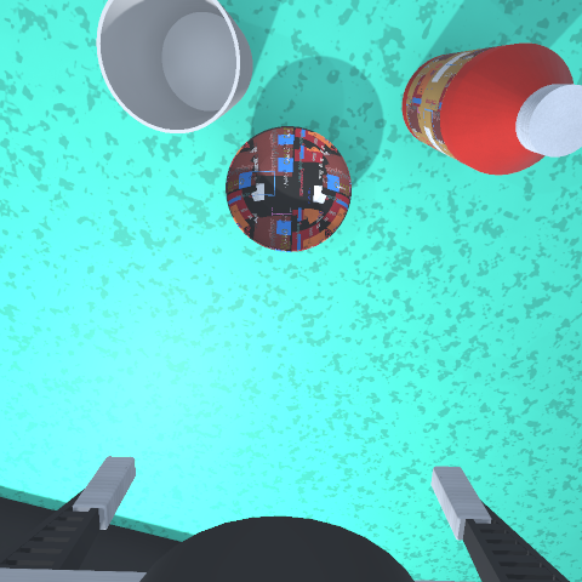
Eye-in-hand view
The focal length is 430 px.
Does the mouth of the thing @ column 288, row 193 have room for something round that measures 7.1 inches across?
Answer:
nope
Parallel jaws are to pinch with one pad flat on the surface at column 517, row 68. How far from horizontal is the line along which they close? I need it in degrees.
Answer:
31
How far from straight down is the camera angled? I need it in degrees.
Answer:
26
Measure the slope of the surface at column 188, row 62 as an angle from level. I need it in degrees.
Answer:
0
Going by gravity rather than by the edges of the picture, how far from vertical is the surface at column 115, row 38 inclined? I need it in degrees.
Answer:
1
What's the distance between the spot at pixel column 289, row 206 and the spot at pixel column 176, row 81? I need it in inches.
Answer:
5.2
